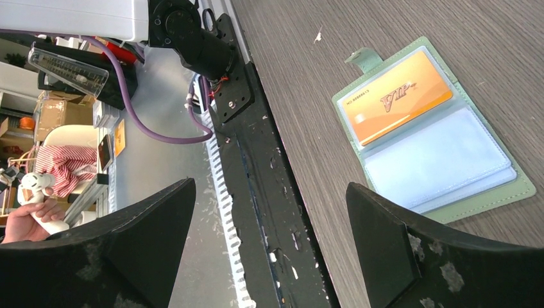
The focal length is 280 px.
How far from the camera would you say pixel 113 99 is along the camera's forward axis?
0.68 m

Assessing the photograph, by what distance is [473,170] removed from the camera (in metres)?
0.20

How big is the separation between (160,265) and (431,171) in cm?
20.8

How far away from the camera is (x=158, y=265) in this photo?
105mm

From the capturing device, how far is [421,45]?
253 millimetres

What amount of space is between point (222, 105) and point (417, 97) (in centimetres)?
27.7

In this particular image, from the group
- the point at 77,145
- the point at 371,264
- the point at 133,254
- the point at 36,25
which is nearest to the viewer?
the point at 133,254

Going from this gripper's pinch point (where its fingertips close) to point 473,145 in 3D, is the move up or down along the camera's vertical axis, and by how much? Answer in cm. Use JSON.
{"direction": "up", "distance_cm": 2.4}

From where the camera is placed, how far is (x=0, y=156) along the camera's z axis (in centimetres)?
305.6

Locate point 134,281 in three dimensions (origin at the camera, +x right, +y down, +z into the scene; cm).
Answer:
(-4.4, 4.0, 8.7)

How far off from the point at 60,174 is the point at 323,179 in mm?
1525

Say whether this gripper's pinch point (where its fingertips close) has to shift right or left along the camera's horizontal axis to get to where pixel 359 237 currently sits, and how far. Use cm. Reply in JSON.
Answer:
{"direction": "right", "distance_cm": 4.3}

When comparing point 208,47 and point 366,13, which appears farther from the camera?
point 208,47

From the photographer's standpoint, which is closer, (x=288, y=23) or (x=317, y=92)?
(x=317, y=92)

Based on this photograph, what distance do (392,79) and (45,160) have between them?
165.1cm

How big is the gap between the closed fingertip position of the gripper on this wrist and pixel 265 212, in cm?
20.1

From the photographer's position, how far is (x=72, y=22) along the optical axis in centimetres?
28.9

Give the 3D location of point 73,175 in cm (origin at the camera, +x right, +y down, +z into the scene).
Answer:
(-101.5, 10.3, 139.2)

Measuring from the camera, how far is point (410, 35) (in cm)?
26.7

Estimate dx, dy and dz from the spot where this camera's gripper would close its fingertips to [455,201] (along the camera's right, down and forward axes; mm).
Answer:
(143, 18, 61)

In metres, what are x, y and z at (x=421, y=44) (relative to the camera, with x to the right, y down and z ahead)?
(0.136, -0.102, 0.253)

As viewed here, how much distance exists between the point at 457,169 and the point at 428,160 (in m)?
0.02

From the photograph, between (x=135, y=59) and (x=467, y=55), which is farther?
(x=135, y=59)

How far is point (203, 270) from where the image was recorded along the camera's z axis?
396mm

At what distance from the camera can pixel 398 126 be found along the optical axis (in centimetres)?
24.7

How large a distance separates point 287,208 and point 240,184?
84mm

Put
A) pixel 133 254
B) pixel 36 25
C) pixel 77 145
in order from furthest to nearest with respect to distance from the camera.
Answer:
1. pixel 77 145
2. pixel 36 25
3. pixel 133 254
